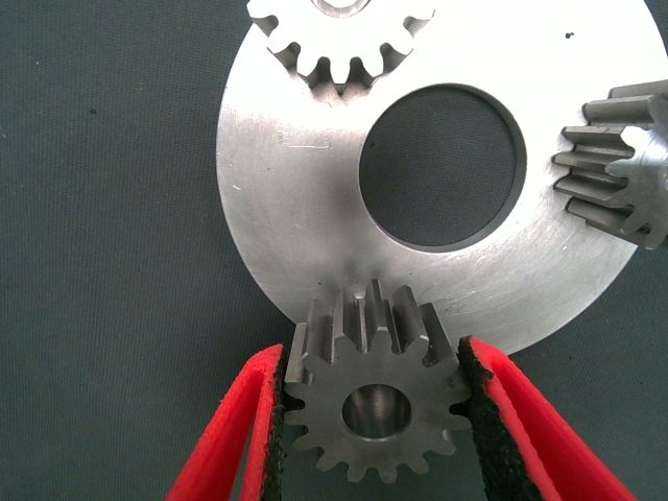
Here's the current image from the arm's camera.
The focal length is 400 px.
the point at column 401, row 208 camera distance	5.2 inches.
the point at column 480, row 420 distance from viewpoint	3.2 inches.
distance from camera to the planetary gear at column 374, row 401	3.8 inches.
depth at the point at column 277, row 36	3.4 inches.
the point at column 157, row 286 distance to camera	5.6 inches.
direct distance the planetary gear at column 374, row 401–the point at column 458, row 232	2.6 inches.
